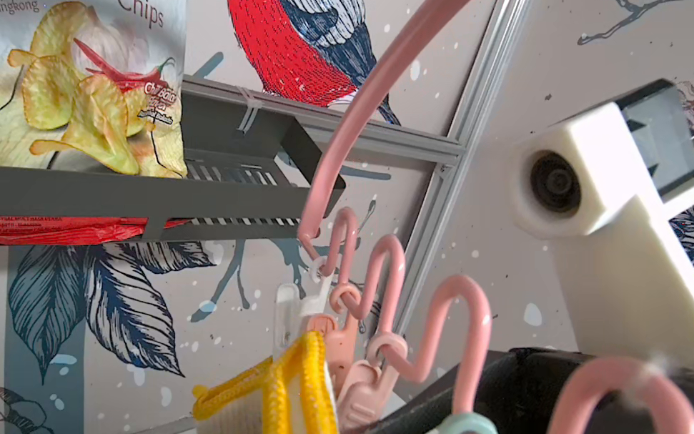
camera-to-spot at pixel <620, 14> minus camera-to-spot at pixel <111, 378>?
a: 2.8 inches
b: 8.9 inches
c: 6.1 inches
d: 4.1 inches
c
Distance, the spot at pixel <585, 148> to the spot at pixel <33, 226>?
a: 22.5 inches
b: 6.5 inches
c: 3.5 inches
d: 12.1 inches
d
In this picture, how far from the camera is the spot at pixel <585, 148>?
a: 5.7 inches
b: 11.9 inches
a
What's the distance to the spot at pixel <134, 91> from the camera position?
a: 28.4 inches
b: 6.3 inches
c: 2.9 inches
d: 13.4 inches
d
How far is the spot at pixel <251, 267> from where the picture was taken?
a: 15.3 inches
b: 27.7 inches
b
